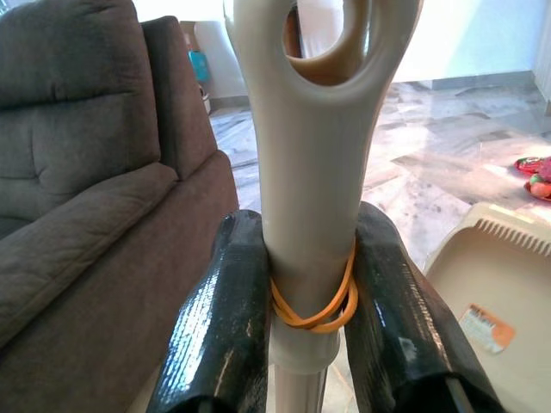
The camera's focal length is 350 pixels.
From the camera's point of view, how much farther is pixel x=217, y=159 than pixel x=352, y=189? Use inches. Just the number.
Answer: 37.1
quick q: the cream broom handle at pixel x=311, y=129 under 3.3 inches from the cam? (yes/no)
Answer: Yes.
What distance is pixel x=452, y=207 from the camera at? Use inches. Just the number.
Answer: 51.0
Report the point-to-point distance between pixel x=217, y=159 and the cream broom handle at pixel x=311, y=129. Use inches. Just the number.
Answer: 38.4
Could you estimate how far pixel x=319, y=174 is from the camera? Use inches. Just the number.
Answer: 2.4
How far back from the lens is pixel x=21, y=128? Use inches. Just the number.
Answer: 35.3
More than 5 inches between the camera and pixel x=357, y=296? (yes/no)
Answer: No.
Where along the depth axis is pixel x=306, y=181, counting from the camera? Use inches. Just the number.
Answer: 2.5
